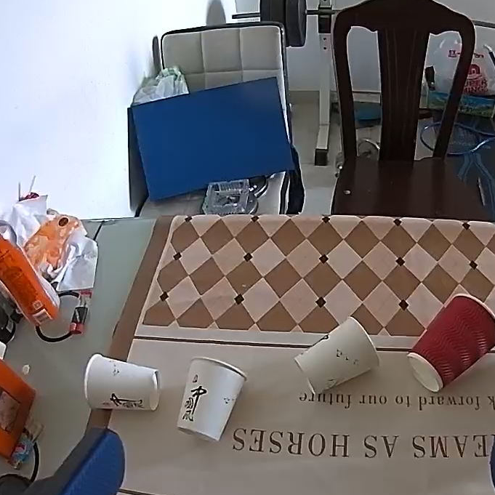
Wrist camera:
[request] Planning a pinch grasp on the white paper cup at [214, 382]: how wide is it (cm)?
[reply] 6.2cm
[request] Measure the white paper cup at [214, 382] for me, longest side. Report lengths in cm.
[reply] 9.4cm
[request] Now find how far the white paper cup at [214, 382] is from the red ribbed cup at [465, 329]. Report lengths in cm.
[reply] 32.1cm
